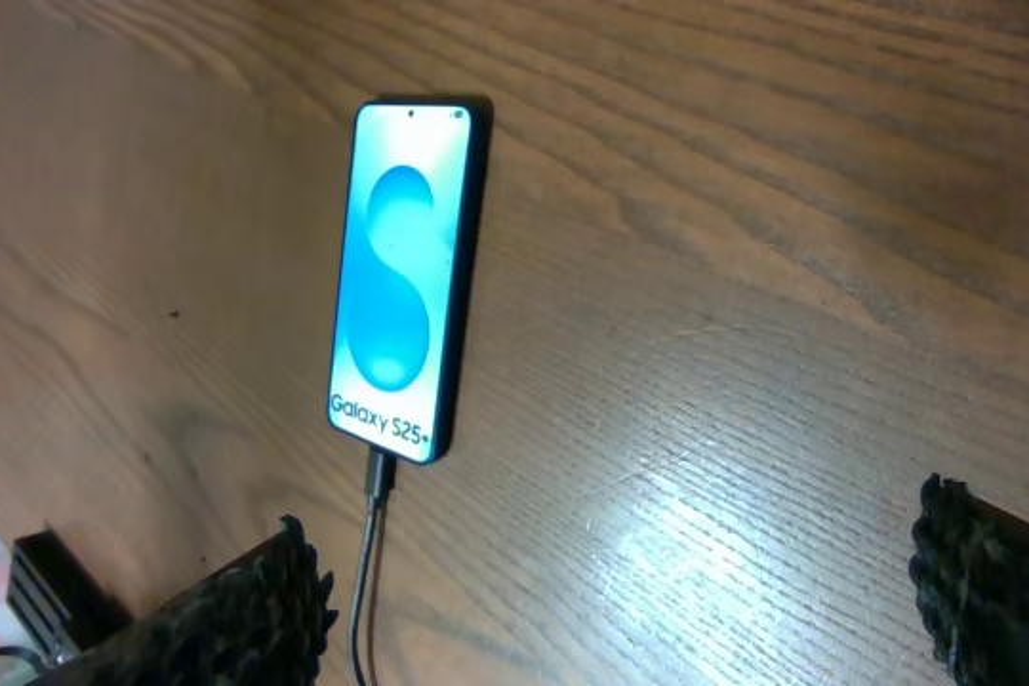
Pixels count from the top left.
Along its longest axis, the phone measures 155 mm.
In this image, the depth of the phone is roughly 262 mm.
